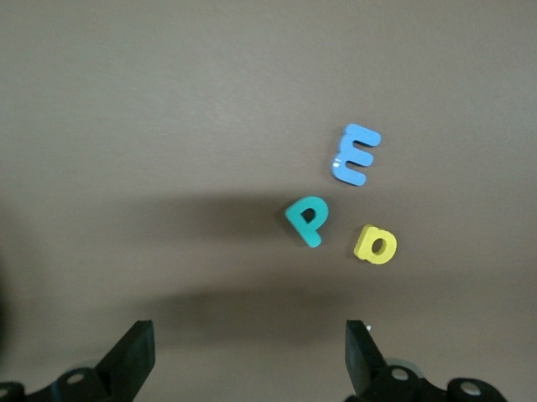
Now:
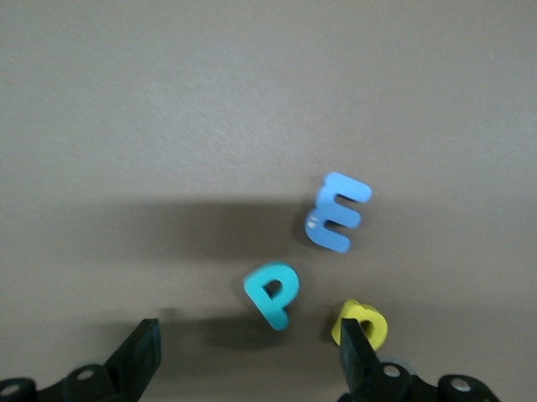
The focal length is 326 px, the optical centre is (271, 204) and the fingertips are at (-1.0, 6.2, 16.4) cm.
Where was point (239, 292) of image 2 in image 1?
[282, 220]
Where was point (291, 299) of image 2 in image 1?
[322, 223]
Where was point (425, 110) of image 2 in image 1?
[422, 72]
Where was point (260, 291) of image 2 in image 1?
[298, 217]
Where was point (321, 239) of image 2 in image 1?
[344, 176]
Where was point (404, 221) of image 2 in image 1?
[408, 160]
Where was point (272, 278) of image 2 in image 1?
[307, 207]
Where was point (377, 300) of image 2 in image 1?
[389, 222]
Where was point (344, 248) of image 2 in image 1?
[362, 182]
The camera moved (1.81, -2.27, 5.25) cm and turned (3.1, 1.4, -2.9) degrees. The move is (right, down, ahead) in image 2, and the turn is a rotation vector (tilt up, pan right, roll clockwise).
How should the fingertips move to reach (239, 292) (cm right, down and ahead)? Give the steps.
Match in image 1: (282, 220)
Lens distortion: small
Corrected for the turn = (282, 220) rotated by (-3.1, -1.4, 2.9) degrees = (273, 238)
Disparity in y = 238 - 292 = -54 px
Pixels from centre = 238 - 204 = 34 px
Depth = (focal length * move down - pixels from centre * move ahead) / disparity = (326 * (-2.27) - 34 * 5.25) / (-54) = (-740.02 - 178.5) / (-54) = -918.52 / (-54) = 17.0 cm
Right of the camera = (x - centre x) * depth / focal length = (239 - 271) * 17.0 / 326 = -1.7 cm
Down from the camera = (y - centre y) * depth / focal length = (292 - 204) * 17.0 / 326 = 4.6 cm
From the fingertips = (right, down, depth) - fingertips = (-1.7, 4.6, 17.0) - (-1.0, 6.2, 16.4) = (-0.7, -1.6, 0.6) cm
Between the fingers? maybe
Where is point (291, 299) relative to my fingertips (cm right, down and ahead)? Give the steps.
Match in image 1: (322, 223)
Lens distortion: small
Corrected for the turn = (322, 223) rotated by (-3.1, -1.4, 2.9) degrees = (313, 243)
Disparity in y = 243 - 299 = -56 px
Pixels from centre = 243 - 204 = 39 px
Depth = (focal length * move down - pixels from centre * move ahead) / disparity = (326 * (-2.27) - 39 * 5.25) / (-56) = (-740.02 - 204.75) / (-56) = -944.77 / (-56) = 16.9 cm
Right of the camera = (x - centre x) * depth / focal length = (291 - 271) * 16.9 / 326 = 1.0 cm
Down from the camera = (y - centre y) * depth / focal length = (299 - 204) * 16.9 / 326 = 4.9 cm
From the fingertips = (right, down, depth) - fingertips = (1.0, 4.9, 16.9) - (-1.0, 6.2, 16.4) = (2.0, -1.3, 0.5) cm
Between the fingers? maybe
